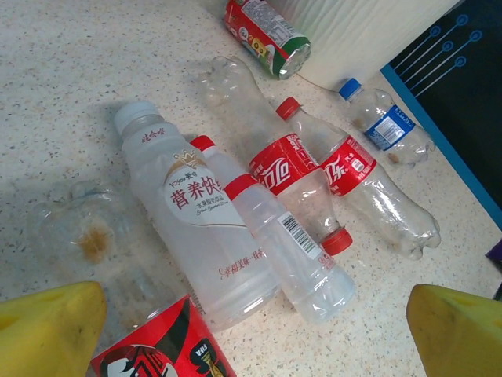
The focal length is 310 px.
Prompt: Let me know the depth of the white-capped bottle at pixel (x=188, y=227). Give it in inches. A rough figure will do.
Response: About 9 in.

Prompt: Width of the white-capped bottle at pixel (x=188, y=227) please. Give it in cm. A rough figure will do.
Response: About 6 cm.

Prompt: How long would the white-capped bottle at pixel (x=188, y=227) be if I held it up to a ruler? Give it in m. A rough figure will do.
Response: About 0.20 m.

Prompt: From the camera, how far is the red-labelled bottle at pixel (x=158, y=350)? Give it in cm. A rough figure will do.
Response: About 17 cm.

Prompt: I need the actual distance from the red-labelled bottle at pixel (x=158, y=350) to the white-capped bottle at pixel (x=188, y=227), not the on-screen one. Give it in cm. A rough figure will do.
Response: About 8 cm.

